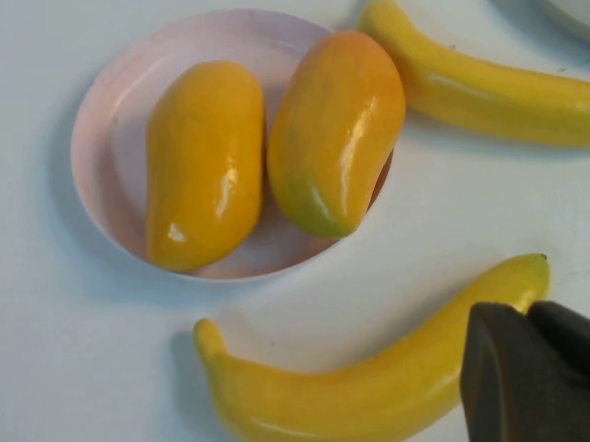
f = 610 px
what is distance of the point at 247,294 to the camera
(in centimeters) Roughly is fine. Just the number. 33
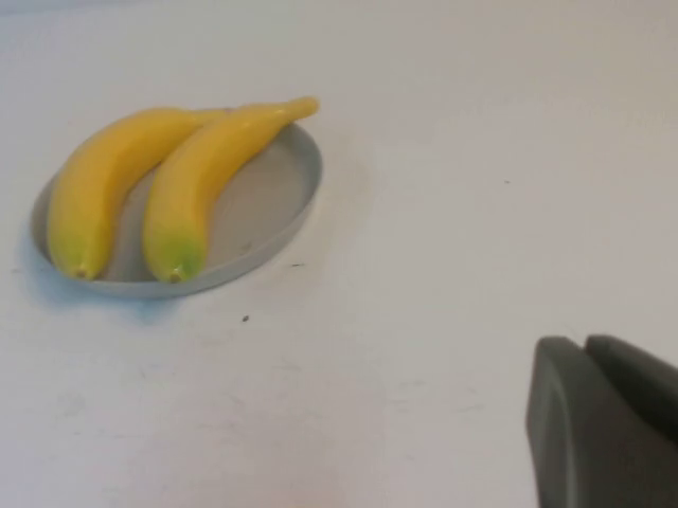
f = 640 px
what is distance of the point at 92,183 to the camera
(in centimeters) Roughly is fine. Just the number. 39
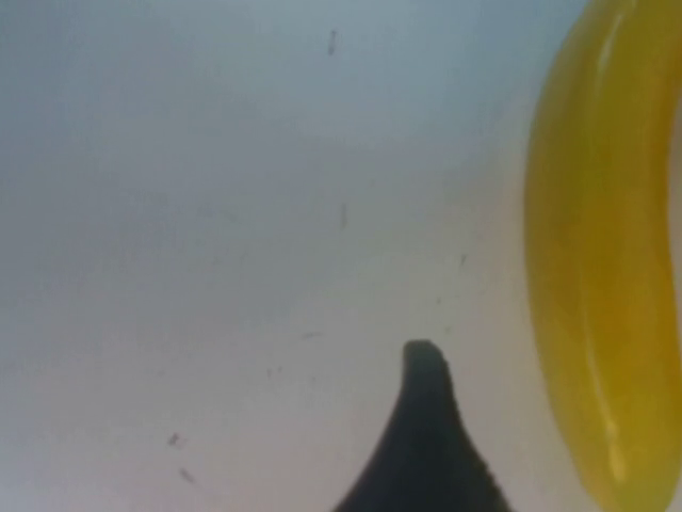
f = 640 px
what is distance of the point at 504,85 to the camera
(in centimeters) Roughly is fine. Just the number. 25
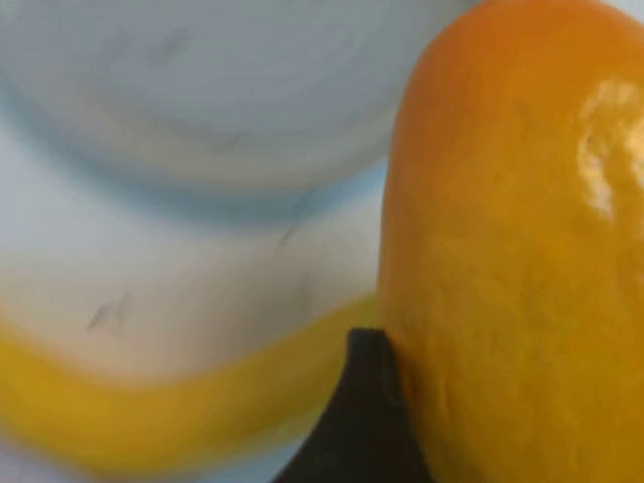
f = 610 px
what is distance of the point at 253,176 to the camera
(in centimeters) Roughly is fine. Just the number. 20
